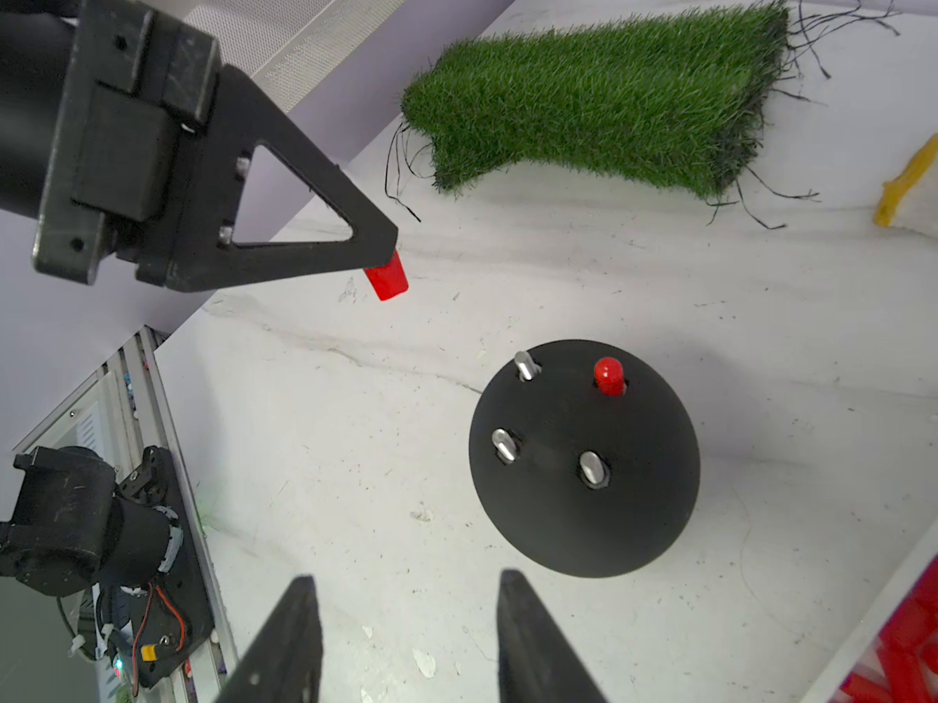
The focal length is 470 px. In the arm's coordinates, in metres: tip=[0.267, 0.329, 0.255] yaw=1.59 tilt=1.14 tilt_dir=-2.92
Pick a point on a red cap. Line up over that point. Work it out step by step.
Red cap: pixel (388, 280)
Going straight down, the gripper lands at: (571, 668)
Gap right in the image ≈ -0.021 m
Gap up in the image ≈ 0.113 m
Image right, in the arm's axes = (cos(yaw), sin(yaw)) = (cos(1.59), sin(1.59)) = (-0.019, 1.000)
Image up, in the arm's axes = (-sin(yaw), cos(yaw)) = (-1.000, -0.019)
Move = gap right · image right + gap up · image up = -0.021 · (-0.019, 1.000) + 0.113 · (-1.000, -0.019) = (-0.113, -0.023) m
Goal = tip + move = (0.267, 0.329) + (-0.113, -0.023) = (0.154, 0.306) m
Length of the move = √((-0.113)² + (-0.023)²) = 0.115 m
Lined up already (within 0.02 m)? 0.115 ≥ 0.02, so no
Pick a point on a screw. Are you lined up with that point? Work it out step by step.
Screw: pixel (504, 443)
Going straight down, the gripper lands at: (571, 668)
Gap right in the image ≈ 0.001 m
Gap up in the image ≈ 0.079 m
Image right, in the arm's axes = (cos(yaw), sin(yaw)) = (cos(1.59), sin(1.59)) = (-0.019, 1.000)
Image up, in the arm's axes = (-sin(yaw), cos(yaw)) = (-1.000, -0.019)
Move = gap right · image right + gap up · image up = 0.001 · (-0.019, 1.000) + 0.079 · (-1.000, -0.019) = (-0.079, -0.001) m
Goal = tip + move = (0.267, 0.329) + (-0.079, -0.001) = (0.188, 0.328) m
Length of the move = √((-0.079)² + (-0.001)²) = 0.079 m
Lined up (within 0.02 m)? 0.079 ≥ 0.02, so no
